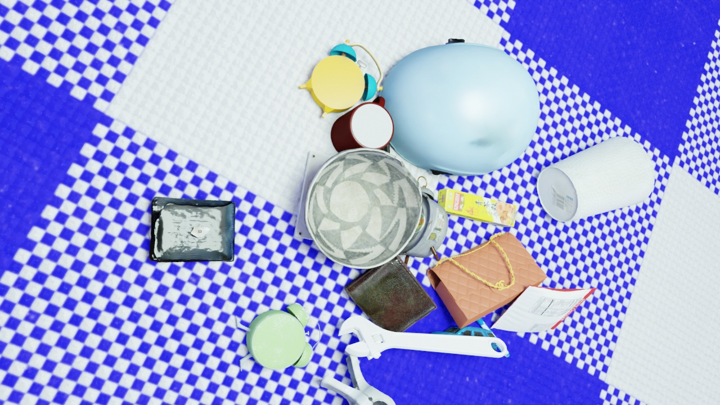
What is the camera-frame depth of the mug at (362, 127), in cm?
80.2
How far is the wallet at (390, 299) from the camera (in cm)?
81.2
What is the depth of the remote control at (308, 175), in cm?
80.2
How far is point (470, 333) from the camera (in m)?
0.84
